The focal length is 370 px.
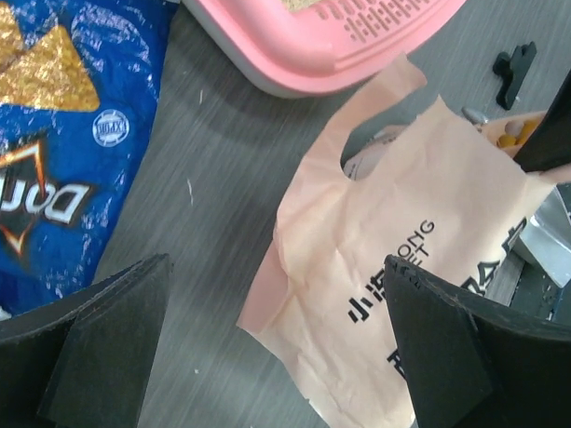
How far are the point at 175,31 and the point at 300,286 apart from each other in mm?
278

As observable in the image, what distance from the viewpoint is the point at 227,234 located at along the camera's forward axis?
339 mm

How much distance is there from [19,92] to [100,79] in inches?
2.23

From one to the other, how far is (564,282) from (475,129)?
0.338 meters

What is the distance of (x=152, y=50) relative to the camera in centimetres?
31.1

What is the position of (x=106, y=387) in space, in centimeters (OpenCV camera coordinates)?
(-4.7, 4.5, 9.4)

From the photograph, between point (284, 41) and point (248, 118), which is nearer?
point (284, 41)

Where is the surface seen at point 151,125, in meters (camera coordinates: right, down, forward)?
(-0.113, -0.075, 0.307)

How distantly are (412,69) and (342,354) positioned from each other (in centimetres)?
15.7

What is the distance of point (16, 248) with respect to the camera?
0.800ft

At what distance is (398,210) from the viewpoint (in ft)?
0.653

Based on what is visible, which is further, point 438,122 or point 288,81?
point 288,81

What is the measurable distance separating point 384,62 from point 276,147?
0.405 ft

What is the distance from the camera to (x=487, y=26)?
46.0 cm

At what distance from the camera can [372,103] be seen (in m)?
0.198

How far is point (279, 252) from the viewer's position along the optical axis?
20.2cm

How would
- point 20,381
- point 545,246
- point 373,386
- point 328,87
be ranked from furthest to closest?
point 545,246, point 328,87, point 373,386, point 20,381

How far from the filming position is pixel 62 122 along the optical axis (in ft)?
0.929

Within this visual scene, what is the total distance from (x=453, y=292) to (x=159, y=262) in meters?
0.100

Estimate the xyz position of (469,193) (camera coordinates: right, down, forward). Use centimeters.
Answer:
(9.2, -1.0, 18.3)

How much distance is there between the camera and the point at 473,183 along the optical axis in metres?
0.182

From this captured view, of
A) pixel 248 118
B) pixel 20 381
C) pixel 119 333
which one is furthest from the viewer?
pixel 248 118

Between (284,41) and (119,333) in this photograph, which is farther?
(284,41)
